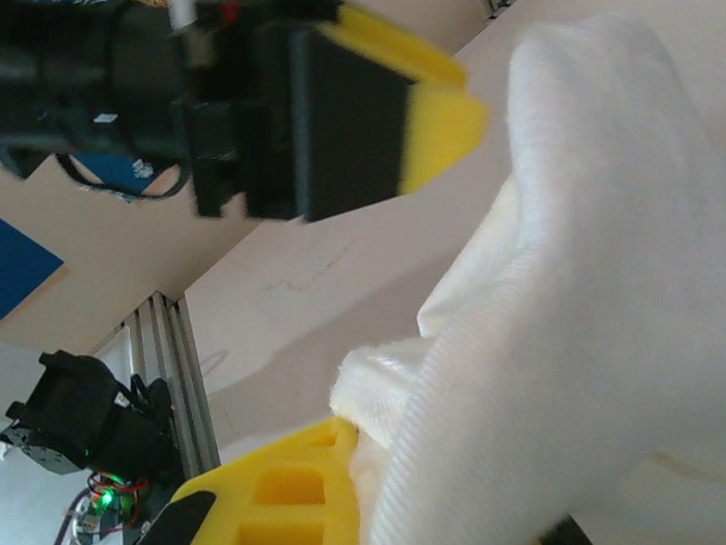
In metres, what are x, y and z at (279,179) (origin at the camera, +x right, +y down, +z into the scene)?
(-0.028, -0.031, 0.156)

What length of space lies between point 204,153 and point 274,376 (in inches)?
13.50

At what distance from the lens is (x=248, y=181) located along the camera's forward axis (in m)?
0.153

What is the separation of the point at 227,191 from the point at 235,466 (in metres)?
0.107

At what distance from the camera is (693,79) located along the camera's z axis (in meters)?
0.405

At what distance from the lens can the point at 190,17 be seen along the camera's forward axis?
0.147 meters

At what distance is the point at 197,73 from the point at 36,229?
610 millimetres

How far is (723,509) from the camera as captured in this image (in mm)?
223

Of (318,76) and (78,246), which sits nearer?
(318,76)

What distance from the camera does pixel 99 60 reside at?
15.8 centimetres

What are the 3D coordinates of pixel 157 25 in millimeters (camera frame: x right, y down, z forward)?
(-72, -87, 163)

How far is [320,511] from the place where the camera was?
0.060 m

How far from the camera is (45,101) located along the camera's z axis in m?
0.162

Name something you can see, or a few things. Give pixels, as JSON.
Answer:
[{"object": "t-shirt", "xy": [577, 286]}]

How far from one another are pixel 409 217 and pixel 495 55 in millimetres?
283

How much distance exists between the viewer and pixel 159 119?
0.164 m

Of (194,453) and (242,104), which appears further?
(194,453)

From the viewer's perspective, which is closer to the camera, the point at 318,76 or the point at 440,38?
the point at 318,76
